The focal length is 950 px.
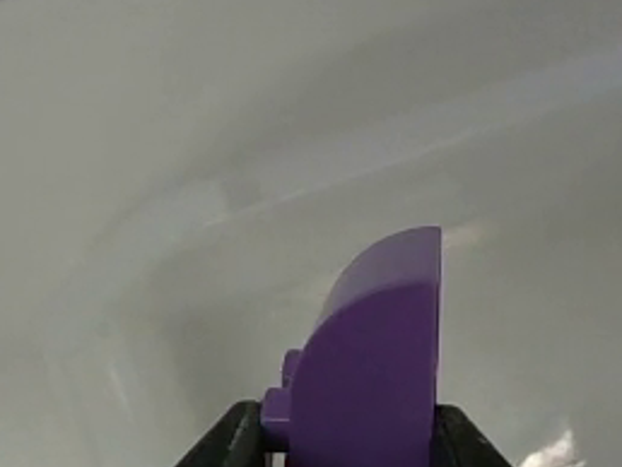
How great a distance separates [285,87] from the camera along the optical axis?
0.264 m

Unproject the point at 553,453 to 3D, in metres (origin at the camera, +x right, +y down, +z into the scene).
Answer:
(0.063, 0.057, 0.240)

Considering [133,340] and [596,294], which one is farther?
[596,294]

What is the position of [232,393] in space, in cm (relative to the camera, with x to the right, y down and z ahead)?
(-2.0, 4.1, 24.4)

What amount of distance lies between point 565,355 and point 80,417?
0.127 m

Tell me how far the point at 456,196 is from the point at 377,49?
50mm

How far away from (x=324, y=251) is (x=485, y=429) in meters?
0.062

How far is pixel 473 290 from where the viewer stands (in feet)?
0.819

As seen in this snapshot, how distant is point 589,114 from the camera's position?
18.8 cm

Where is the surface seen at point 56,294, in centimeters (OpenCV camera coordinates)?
(-6.7, 1.7, 25.3)

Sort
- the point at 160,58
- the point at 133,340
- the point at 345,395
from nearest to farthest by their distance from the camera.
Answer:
the point at 345,395, the point at 133,340, the point at 160,58

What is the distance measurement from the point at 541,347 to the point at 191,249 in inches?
4.28

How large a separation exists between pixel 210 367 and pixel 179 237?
7.5 cm

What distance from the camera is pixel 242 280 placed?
24.1cm

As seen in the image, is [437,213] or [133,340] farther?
[437,213]

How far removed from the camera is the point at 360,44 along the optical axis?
0.874 feet

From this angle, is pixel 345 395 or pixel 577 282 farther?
pixel 577 282

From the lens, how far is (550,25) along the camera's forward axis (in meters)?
0.266

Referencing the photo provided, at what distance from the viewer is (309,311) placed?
24.8 cm

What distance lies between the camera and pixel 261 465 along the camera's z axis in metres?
0.125

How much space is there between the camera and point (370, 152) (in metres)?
0.182

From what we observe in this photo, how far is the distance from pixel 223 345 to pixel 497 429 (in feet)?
0.244

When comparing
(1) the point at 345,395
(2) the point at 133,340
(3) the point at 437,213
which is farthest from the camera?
(3) the point at 437,213
